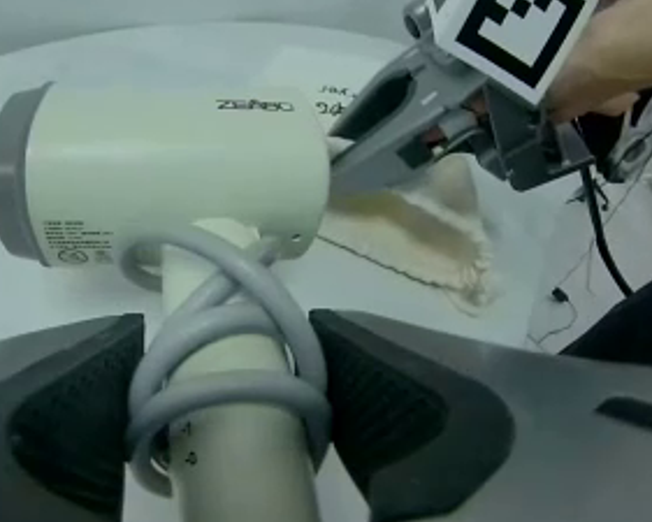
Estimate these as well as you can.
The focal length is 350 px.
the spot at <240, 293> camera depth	9.1 centimetres.
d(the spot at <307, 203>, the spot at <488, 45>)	12.4 centimetres.
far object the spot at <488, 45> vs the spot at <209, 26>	The spot at <209, 26>.
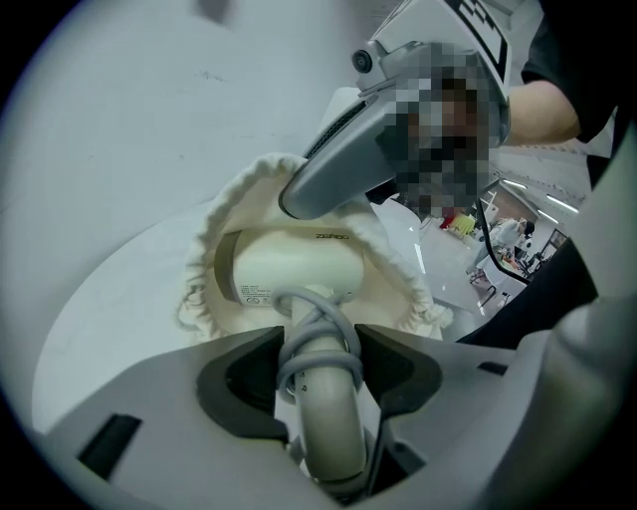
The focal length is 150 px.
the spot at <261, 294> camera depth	10.5 centimetres.
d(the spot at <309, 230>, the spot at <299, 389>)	10.3 centimetres.
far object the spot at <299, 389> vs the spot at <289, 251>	The spot at <289, 251>.
